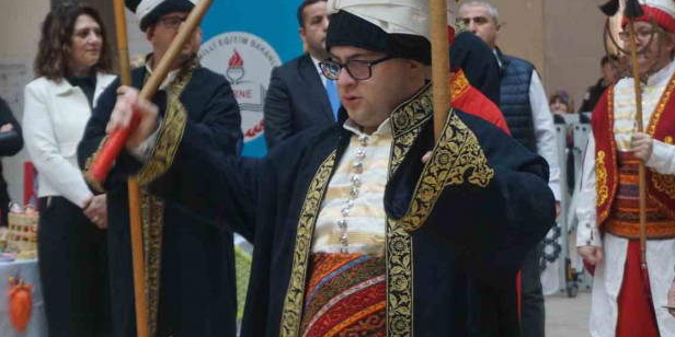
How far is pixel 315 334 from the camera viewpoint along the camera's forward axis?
10.1 ft

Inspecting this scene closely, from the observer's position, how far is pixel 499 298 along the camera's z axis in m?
3.03

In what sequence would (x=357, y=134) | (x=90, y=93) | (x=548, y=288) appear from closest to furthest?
1. (x=357, y=134)
2. (x=90, y=93)
3. (x=548, y=288)

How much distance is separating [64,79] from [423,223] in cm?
384

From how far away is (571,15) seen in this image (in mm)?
13820

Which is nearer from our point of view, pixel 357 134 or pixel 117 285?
pixel 357 134

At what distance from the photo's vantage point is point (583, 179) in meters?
5.72

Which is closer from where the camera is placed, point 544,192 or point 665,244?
point 544,192

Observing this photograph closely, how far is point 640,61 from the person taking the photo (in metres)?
5.56

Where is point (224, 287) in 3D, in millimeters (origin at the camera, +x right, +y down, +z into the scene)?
(-427, 447, 5125)

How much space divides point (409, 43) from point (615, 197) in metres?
2.65

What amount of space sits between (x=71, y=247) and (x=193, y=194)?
2.84 meters

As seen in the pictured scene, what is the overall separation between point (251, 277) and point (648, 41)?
2.78 meters

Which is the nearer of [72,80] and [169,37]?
[169,37]

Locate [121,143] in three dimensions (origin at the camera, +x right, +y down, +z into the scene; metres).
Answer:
(-0.47, -0.05, 2.98)

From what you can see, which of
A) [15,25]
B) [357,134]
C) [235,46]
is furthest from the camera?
[15,25]

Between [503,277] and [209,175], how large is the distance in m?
0.75

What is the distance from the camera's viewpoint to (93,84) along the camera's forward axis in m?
6.28

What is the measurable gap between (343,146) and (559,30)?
1082cm

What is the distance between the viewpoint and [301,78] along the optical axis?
6.15 meters

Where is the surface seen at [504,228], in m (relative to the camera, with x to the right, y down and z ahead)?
(0.34, 0.12, 2.77)

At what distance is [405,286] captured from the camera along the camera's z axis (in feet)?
9.94

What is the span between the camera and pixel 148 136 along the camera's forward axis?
306 centimetres
